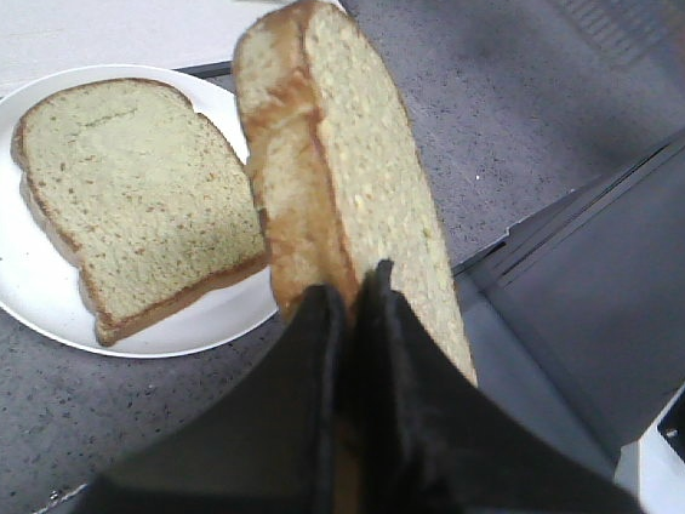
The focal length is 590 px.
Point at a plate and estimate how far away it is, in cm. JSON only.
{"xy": [17, 266], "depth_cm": 28.6}
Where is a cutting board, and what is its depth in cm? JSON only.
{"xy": [61, 1], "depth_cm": 39.3}
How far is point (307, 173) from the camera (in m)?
0.12
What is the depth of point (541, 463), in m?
0.06
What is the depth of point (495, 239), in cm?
43.2
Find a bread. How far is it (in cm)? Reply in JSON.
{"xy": [136, 186], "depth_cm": 31.2}
